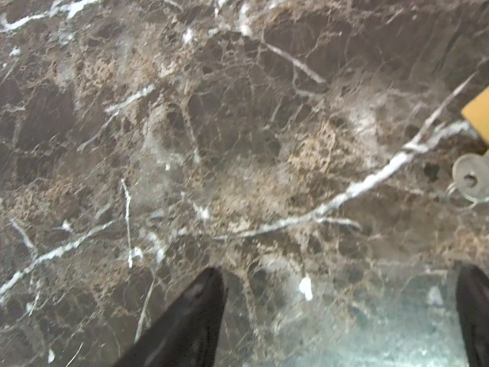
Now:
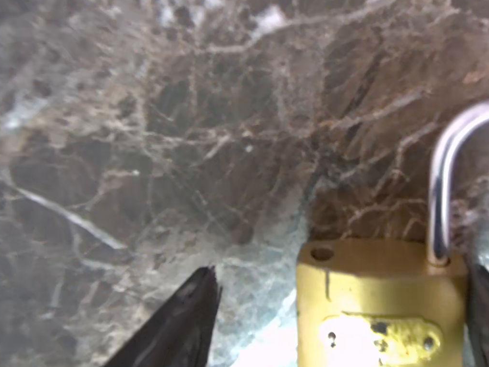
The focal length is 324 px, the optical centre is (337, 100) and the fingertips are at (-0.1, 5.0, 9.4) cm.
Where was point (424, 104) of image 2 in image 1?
out of view
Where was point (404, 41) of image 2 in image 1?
out of view
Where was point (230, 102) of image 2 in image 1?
out of view
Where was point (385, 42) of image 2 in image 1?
out of view
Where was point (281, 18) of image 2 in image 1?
out of view
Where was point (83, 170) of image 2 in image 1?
[308, 32]
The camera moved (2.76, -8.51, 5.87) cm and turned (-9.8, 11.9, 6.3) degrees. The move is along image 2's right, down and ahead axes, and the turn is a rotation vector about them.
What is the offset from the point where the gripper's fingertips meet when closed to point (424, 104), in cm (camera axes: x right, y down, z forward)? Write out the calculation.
Same point in image 1: out of view, so can't triangulate
Estimated depth ≈ 9.6 cm
Right of the camera = (x - centre x) × depth / focal length = (424 - 337) × 9.6 / 324 = 2.6 cm
Down from the camera = (y - centre y) × depth / focal length = (104 - 100) × 9.6 / 324 = 0.1 cm
Offset = (right, down, depth) - fingertips = (2.6, 0.1, 9.6) - (-0.1, 5.0, 9.4) = (2.7, -4.9, 0.2) cm
Between the fingers? no
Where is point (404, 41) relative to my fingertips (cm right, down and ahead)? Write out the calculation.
Same point in image 1: out of view, so can't triangulate
Estimated depth ≈ 9.4 cm
Right of the camera = (x - centre x) × depth / focal length = (404 - 337) × 9.4 / 324 = 1.9 cm
Down from the camera = (y - centre y) × depth / focal length = (41 - 100) × 9.4 / 324 = -1.7 cm
Offset = (right, down, depth) - fingertips = (1.9, -1.7, 9.4) - (-0.1, 5.0, 9.4) = (2.0, -6.7, 0.0) cm
Between the fingers? no
